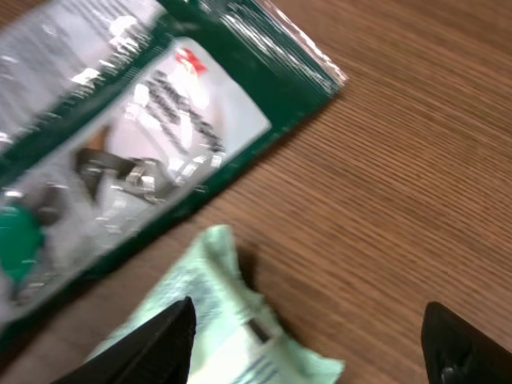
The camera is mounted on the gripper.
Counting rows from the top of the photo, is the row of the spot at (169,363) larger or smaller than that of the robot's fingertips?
The row number is larger for the spot at (169,363).
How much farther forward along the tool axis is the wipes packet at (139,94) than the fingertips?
Around 0.096 m forward.
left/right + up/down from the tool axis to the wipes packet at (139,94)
0.081 m to the left and 0.045 m up, then it's aligned.
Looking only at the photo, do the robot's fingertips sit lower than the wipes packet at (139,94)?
Yes.
